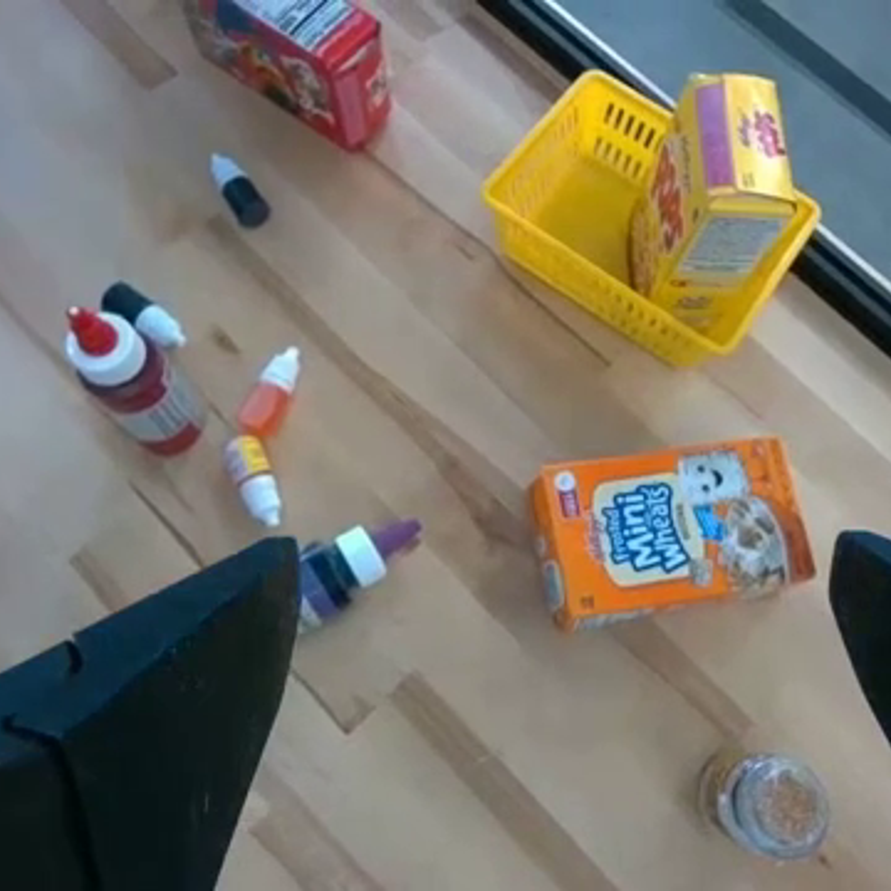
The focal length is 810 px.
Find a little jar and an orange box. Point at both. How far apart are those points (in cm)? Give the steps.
Little jar: at (766, 798), depth: about 32.7 cm
Orange box: at (676, 528), depth: about 37.8 cm
Difference across the image: about 10.8 cm
Depth difference = 37.8 - 32.7 = 5.1 cm
Total distance = sqrt(difference across the image^2 + depth difference^2) = sqrt(10.8^2 + 5.1^2) = 11.9 cm
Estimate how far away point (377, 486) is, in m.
0.416
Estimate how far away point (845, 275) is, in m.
0.472
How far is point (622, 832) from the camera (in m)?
0.369
